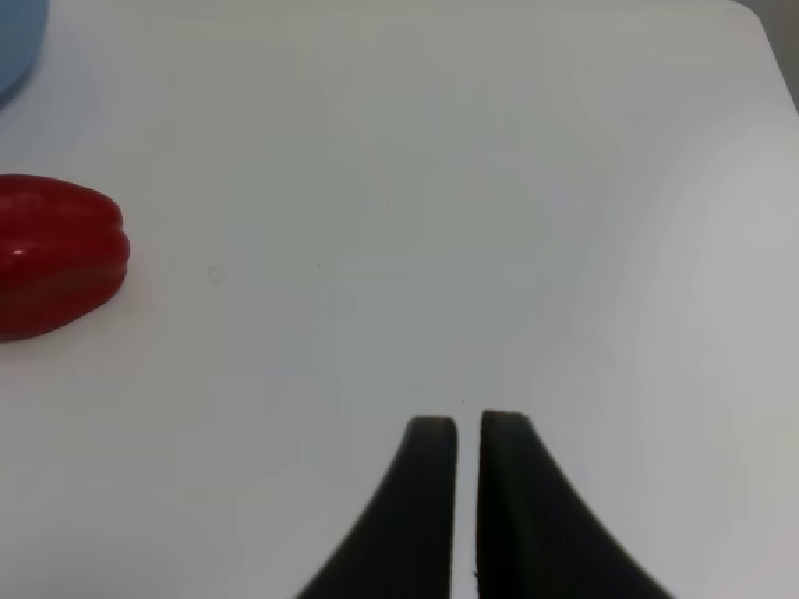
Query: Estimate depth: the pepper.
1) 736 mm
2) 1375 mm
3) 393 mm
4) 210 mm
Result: 3)
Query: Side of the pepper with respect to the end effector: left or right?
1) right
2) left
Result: 2)
